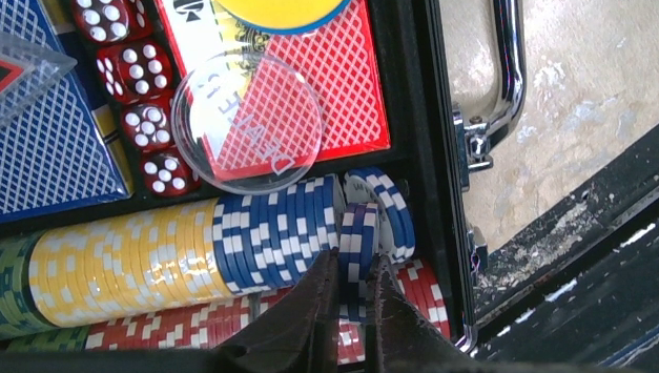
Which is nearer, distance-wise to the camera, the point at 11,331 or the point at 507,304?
the point at 11,331

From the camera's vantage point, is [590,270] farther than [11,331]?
Yes

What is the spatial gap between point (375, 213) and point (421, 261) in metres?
0.05

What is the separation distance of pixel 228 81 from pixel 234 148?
0.91 inches

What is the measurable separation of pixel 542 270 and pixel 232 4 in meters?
0.19

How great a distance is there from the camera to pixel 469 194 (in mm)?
200

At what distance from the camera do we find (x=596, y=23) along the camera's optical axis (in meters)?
0.17

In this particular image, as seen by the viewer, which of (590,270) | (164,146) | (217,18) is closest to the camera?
(217,18)

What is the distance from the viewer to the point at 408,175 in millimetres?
165

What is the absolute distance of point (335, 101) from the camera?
0.511 ft

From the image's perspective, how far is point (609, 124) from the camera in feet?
0.60

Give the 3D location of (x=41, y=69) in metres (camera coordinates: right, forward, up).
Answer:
(-0.088, 0.150, 0.036)

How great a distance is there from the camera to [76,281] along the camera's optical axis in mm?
168

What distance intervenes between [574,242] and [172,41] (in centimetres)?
19.5

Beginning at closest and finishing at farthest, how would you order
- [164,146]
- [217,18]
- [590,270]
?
[217,18] → [164,146] → [590,270]

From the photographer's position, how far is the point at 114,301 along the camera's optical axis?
0.17 metres

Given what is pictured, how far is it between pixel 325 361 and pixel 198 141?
0.10 metres

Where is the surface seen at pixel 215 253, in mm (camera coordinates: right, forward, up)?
(-39, 162, -23)

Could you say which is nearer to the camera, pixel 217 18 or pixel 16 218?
pixel 217 18

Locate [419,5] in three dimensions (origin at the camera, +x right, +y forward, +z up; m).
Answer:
(0.028, 0.137, 0.056)

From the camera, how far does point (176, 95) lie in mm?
154

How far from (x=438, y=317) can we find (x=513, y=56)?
0.10 m

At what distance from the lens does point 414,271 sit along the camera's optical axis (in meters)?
0.18
